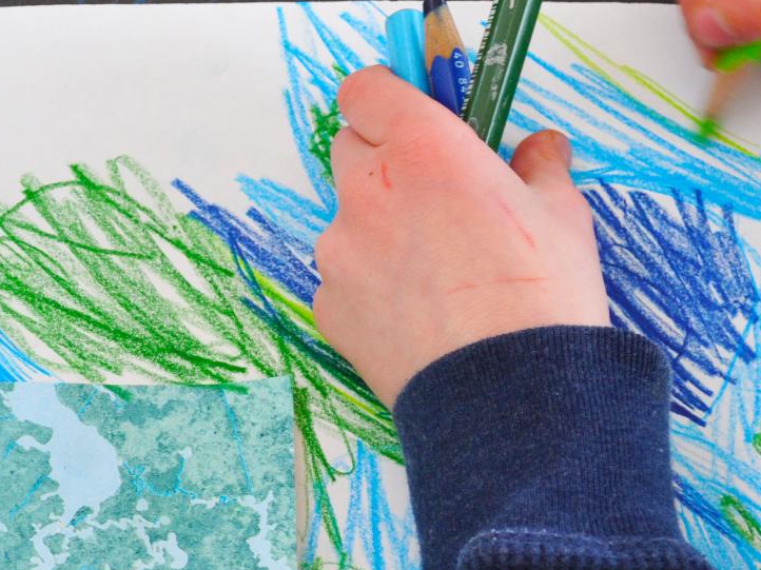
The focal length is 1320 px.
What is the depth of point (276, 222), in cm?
33.8
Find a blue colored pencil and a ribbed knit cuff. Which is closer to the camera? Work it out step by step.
Blue colored pencil: pixel (444, 55), depth ≈ 32.7 cm
Ribbed knit cuff: pixel (539, 440), depth ≈ 29.2 cm
Compare the depths: 29.2 < 32.7
Closer: ribbed knit cuff
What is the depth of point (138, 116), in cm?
34.1
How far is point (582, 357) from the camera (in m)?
0.297
